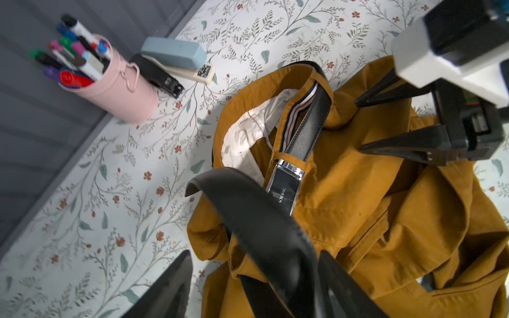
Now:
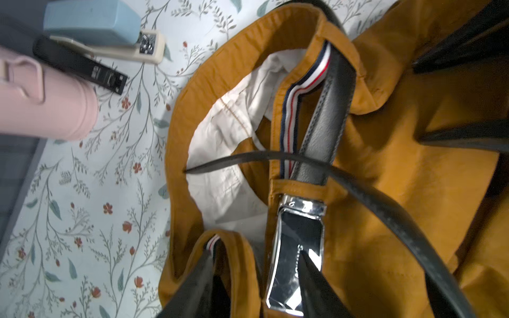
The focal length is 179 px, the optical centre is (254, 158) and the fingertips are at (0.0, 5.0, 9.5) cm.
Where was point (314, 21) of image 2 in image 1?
[310, 71]
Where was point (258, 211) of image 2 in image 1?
[260, 179]
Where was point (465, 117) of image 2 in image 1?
[384, 137]
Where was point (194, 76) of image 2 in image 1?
[235, 95]
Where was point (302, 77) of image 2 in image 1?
[301, 98]
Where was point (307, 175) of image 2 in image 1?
[295, 152]
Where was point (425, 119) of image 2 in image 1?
[362, 136]
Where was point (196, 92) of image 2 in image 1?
[235, 104]
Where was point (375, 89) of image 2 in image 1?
[341, 113]
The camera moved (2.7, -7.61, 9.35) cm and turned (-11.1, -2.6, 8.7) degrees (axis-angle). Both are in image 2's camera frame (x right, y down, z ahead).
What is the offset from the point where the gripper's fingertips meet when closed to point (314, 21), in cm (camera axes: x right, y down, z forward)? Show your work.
Match in image 1: (310, 71)
Lens distortion: small
Without the rotation = (310, 71) rotated by (11.1, 2.6, -8.7) degrees = (308, 12)
Parallax in y = 12 − 21 = -9 px, too small to triangulate
Estimated depth ≈ 15.0 cm
Right of the camera ≈ 5.1 cm
Down from the camera ≈ -10.9 cm
From the fingertips = (right, down, depth) − fingertips = (5.1, -10.9, 15.0) − (0.0, 5.0, 9.5) = (5.1, -15.9, 5.5) cm
Between the fingers? no
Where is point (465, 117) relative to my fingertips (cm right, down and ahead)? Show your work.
Match in image 1: (384, 137)
Lens distortion: small
Without the rotation = (384, 137) rotated by (11.1, 2.6, -8.7) degrees = (397, 77)
Parallax in x = 397 − 465 = -68 px
Pixels from centre = 397 − 254 = 143 px
Depth = (focal length × move right − pixels from centre × move ahead) ÷ parallax = (179 × 2.7 − 143 × 9.35) ÷ (-68) = (483.3 − 1337.05) ÷ (-68) = -853.75 ÷ (-68) = 12.6 cm
Right of the camera ≈ 15.0 cm
Down from the camera ≈ -2.8 cm
From the fingertips = (right, down, depth) − fingertips = (15.0, -2.8, 12.6) − (0.0, 5.0, 9.5) = (15.0, -7.8, 3.1) cm
Between the fingers? no
